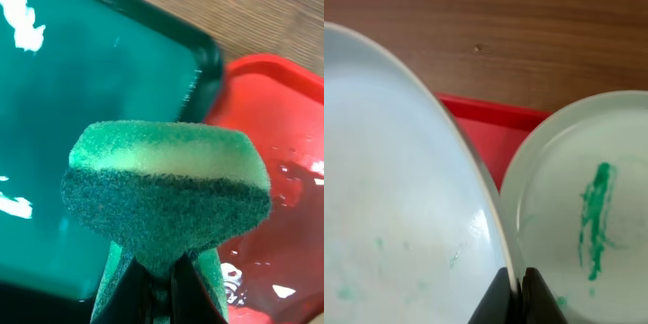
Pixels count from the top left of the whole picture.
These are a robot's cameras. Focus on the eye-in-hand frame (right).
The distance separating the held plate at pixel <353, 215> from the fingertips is 0.084 metres.
